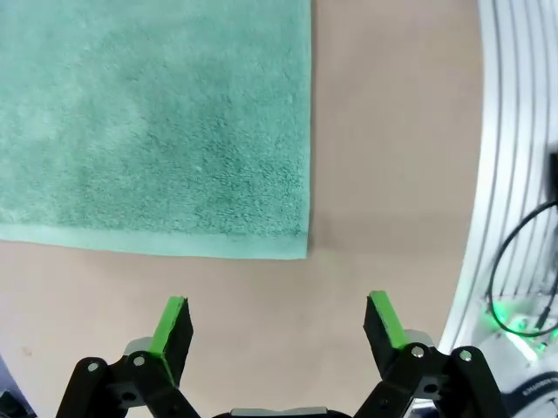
Could you tell me how far apart the spot at pixel (330, 343) and the spot at pixel (498, 158) really are in inches? Just the number. Answer: 11.8
Depth ordering question: the spot at pixel (330, 343) in front of the spot at pixel (448, 169) relative to the camera? Write 1 for yes and 0 for no. Answer: 0
the spot at pixel (277, 68) or the spot at pixel (187, 395) nearer to camera Answer: spot at pixel (277, 68)
Judging by depth only, is the spot at pixel (359, 176) nearer to the viewer than the spot at pixel (498, 158)? Write 1 for yes and 0 for no. Answer: 1
Between the spot at pixel (359, 176) and the spot at pixel (187, 395), what's the distance in inches? Just the number. Answer: 10.9
The spot at pixel (480, 191) — depth in inches? Just the number. Answer: 13.3
